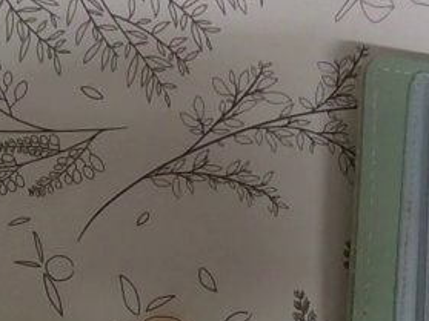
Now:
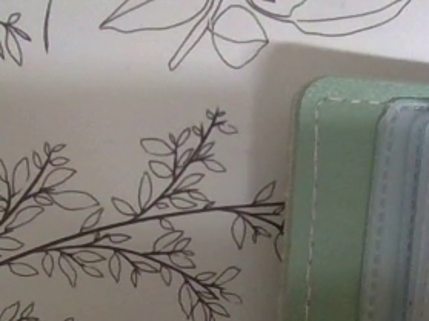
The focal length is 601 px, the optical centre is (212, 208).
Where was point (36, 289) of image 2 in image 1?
[250, 152]
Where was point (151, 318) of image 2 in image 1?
[321, 174]
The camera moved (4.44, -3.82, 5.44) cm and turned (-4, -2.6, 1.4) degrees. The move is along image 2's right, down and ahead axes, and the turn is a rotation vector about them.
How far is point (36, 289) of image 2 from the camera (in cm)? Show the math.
Same point in image 1: (250, 152)
Lens distortion: small
Corrected for the turn = (250, 152) rotated by (4, 2.6, -1.4) degrees = (276, 108)
Shift in x = 276 - 36 = 240 px
Pixels from centre = 276 - 212 = 64 px
Depth = (focal length * move right - pixels from centre * move ahead) / shift = (601 * 4.44 - 64 * 5.44) / 240 = (2668.44 - 348.16) / 240 = 2320.28 / 240 = 9.7 cm
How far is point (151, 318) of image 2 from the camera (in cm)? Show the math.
Same point in image 1: (321, 174)
Lens distortion: small
Corrected for the turn = (321, 174) rotated by (4, 2.6, -1.4) degrees = (349, 128)
Shift in x = 349 - 151 = 198 px
Pixels from centre = 349 - 212 = 137 px
Depth = (focal length * move right - pixels from centre * move ahead) / shift = (601 * 4.44 - 137 * 5.44) / 198 = (2668.44 - 745.28) / 198 = 1923.16 / 198 = 9.7 cm
